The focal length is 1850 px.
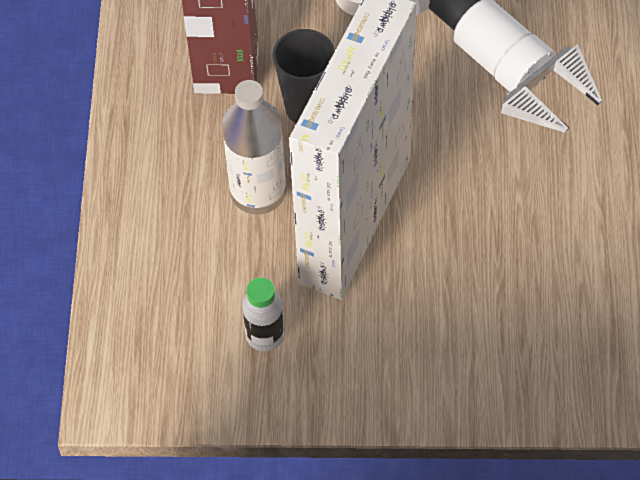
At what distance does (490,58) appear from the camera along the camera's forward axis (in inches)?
77.60

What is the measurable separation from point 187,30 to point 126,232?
0.795 ft

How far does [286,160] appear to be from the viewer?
2176mm

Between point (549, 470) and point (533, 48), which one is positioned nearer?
point (533, 48)

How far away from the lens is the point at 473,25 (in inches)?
77.79

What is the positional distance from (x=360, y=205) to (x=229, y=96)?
303 millimetres

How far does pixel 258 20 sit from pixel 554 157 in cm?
40.7

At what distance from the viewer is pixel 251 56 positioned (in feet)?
7.083

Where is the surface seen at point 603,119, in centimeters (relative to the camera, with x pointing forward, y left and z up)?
(219.6, -33.6, 14.3)

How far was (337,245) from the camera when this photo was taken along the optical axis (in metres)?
1.977

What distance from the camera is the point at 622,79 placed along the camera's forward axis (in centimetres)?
222.5

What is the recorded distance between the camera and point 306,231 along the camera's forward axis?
6.496 ft

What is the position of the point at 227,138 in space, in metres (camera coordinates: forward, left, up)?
(2.027, 0.101, 0.111)

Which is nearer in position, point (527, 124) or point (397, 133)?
point (397, 133)

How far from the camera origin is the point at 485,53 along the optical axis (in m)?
1.973

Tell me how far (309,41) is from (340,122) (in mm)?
330

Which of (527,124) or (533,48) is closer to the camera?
(533,48)
